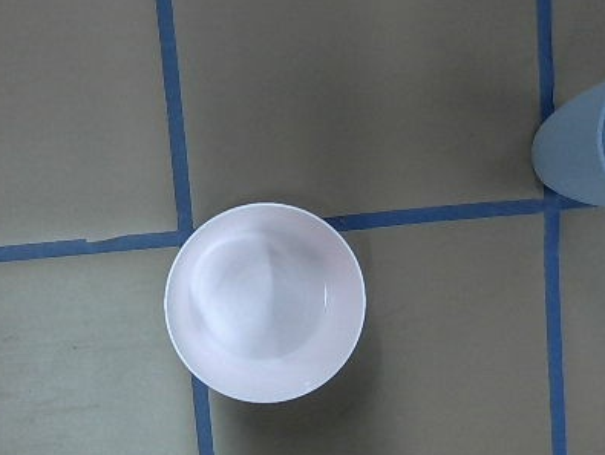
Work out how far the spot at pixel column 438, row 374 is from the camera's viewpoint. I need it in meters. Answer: 0.478
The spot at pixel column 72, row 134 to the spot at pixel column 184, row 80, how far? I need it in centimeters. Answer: 7.8
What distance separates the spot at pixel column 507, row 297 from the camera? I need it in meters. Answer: 0.482
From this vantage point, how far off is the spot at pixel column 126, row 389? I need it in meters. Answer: 0.455
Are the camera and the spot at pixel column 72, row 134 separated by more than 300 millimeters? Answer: Yes
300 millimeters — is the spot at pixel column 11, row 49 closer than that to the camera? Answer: No
